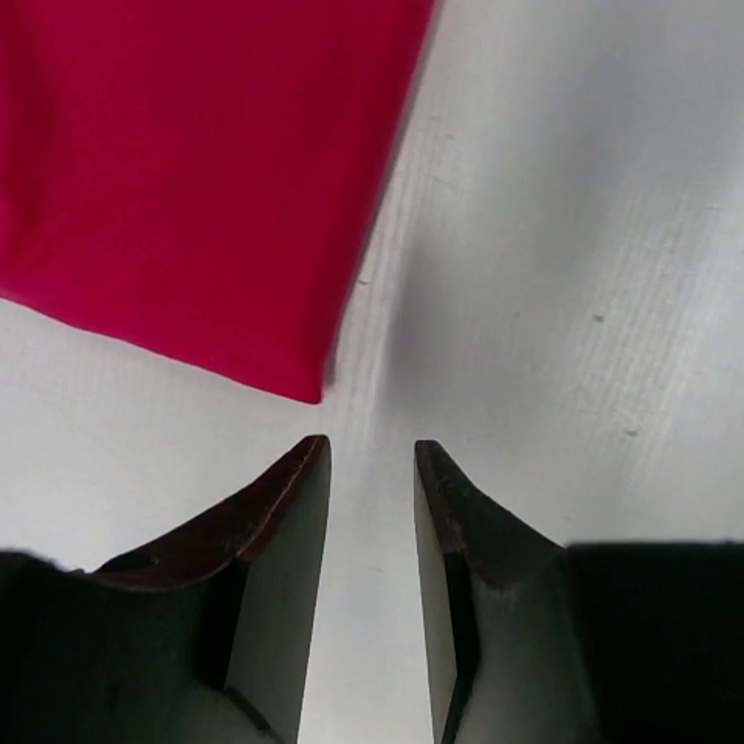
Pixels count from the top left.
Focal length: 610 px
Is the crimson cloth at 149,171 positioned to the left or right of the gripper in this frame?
left
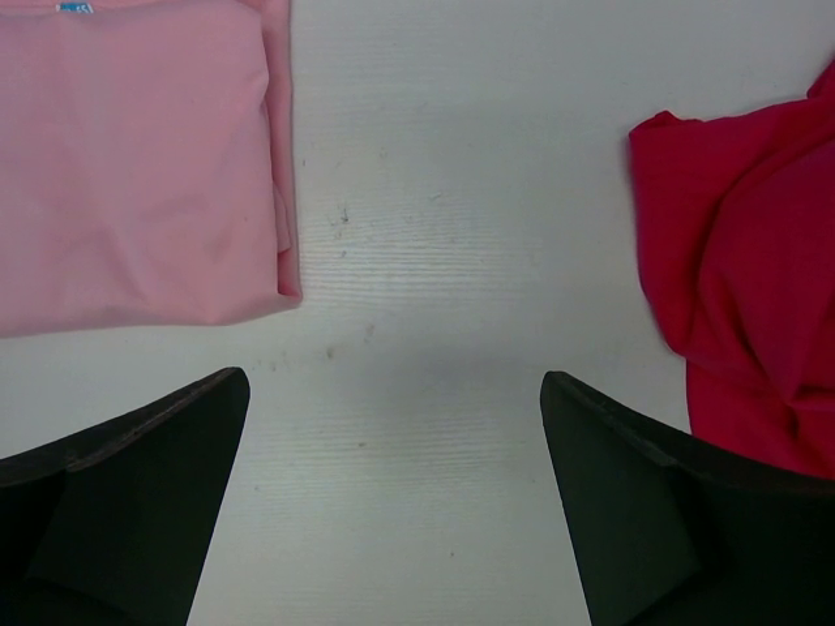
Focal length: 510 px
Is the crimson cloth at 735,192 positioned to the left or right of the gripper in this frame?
right
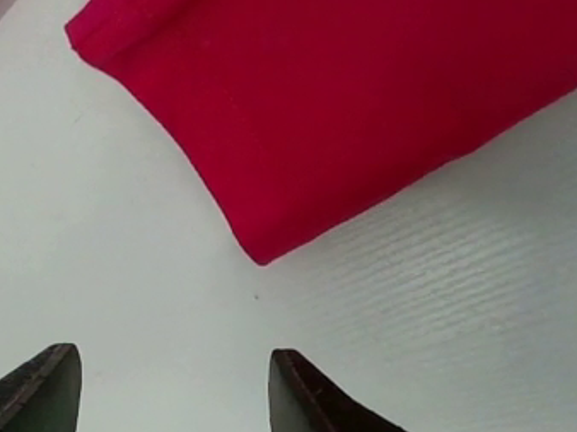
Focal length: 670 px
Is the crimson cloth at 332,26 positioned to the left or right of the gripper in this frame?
right
